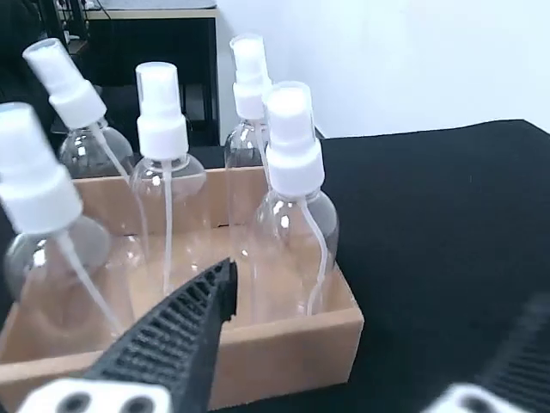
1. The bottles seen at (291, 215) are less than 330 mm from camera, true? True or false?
True.
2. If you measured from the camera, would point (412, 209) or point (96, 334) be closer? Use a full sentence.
The nearer to the camera, of point (412, 209) and point (96, 334), is point (96, 334).
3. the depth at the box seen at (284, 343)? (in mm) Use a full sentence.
From the look of it, the box seen at (284, 343) is 187 mm from the camera.
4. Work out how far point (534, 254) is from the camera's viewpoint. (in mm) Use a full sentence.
From the viewpoint of this photo, point (534, 254) is 307 mm away.
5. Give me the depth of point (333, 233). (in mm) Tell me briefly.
Looking through the camera, point (333, 233) is about 187 mm away.
